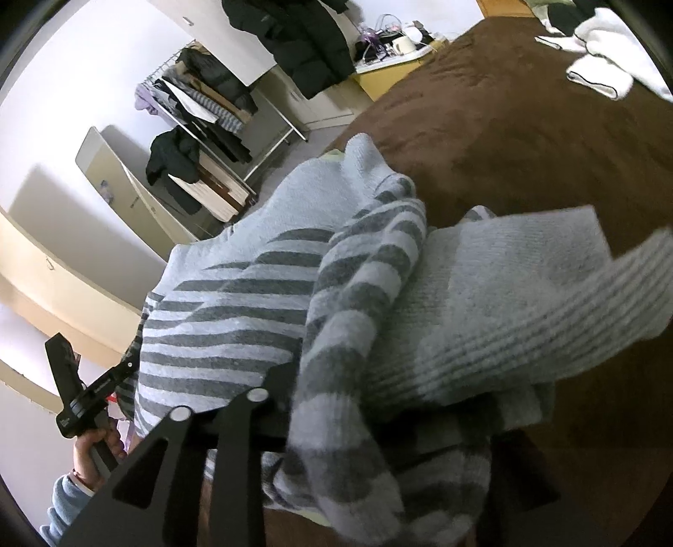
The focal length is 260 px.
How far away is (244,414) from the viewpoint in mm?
66

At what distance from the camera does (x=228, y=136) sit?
1306 millimetres

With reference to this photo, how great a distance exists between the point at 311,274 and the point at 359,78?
150.8cm

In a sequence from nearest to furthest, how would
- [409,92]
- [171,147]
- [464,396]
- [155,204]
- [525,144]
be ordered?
[464,396]
[525,144]
[409,92]
[171,147]
[155,204]

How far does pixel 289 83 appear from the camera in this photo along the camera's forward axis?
4.373 ft

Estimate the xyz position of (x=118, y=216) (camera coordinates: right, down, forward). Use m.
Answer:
(-1.515, -0.429, 1.282)

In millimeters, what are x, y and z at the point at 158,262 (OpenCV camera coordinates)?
(-1401, -116, 1689)

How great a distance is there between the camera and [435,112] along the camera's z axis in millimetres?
335

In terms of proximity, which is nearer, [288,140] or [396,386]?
[396,386]

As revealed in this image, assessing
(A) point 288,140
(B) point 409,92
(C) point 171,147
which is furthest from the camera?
(A) point 288,140

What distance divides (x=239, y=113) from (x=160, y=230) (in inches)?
38.26

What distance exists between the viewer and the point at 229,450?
0.170ft

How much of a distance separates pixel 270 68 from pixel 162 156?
795 millimetres

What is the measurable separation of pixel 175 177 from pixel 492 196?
1565 millimetres

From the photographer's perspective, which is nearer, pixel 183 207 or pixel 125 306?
pixel 125 306

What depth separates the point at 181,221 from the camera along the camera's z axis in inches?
57.00

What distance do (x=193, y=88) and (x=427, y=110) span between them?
1.445 m

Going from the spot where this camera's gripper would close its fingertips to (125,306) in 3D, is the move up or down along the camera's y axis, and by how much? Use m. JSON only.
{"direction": "down", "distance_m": 0.136}

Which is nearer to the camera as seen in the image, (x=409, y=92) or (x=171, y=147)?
(x=409, y=92)

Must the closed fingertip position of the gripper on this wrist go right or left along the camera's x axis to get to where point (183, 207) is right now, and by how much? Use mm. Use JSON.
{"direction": "left", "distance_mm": 997}

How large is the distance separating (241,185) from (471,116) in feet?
5.009

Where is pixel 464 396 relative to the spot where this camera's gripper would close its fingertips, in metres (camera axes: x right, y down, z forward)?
(0.035, -0.003, -0.069)

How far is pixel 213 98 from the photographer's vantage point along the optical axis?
1116mm

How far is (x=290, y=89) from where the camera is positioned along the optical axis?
54.87 inches

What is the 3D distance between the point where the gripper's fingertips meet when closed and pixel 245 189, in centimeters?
167.9

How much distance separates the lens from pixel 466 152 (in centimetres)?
26.7

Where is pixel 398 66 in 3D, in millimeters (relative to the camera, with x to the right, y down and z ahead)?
(303, -1019, 907)
